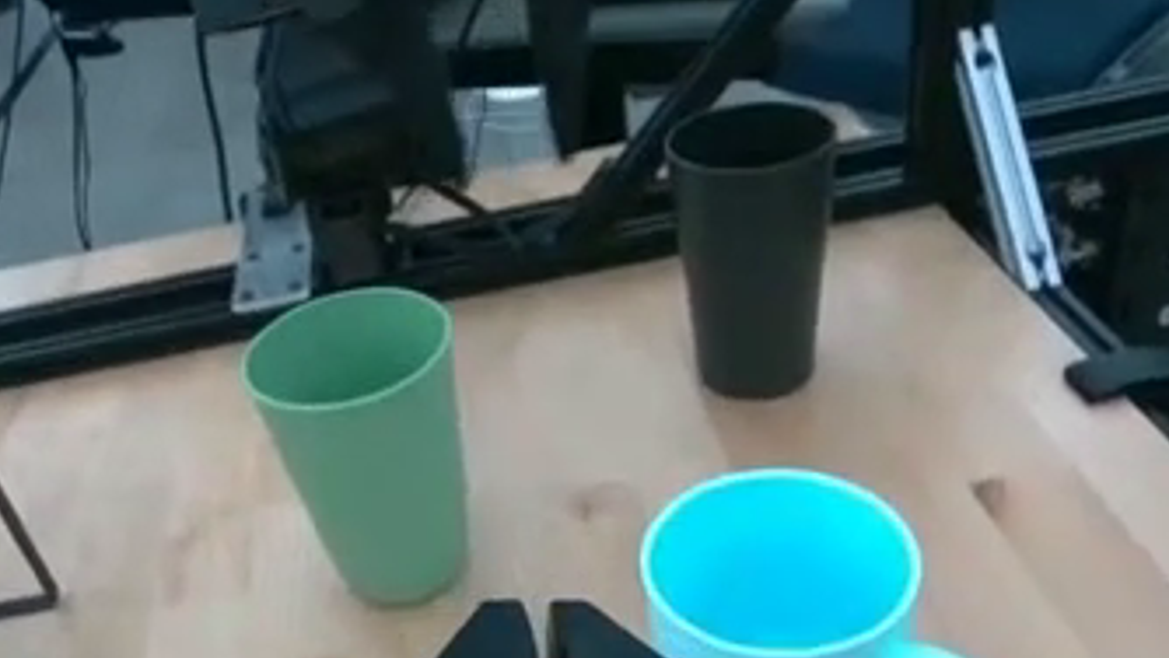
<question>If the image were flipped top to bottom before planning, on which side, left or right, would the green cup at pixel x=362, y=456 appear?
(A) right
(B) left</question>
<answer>(B)</answer>
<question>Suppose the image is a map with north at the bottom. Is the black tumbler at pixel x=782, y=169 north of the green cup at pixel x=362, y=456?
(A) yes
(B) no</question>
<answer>(B)</answer>
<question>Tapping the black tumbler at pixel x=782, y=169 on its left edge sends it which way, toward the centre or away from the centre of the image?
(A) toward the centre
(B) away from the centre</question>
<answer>(B)</answer>
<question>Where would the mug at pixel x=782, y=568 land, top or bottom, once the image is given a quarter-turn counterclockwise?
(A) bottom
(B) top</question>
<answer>(B)</answer>
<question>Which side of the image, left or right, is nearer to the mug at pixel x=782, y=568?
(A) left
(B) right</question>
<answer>(B)</answer>
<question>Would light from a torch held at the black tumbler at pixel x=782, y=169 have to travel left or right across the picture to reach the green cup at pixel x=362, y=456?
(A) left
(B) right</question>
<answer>(A)</answer>
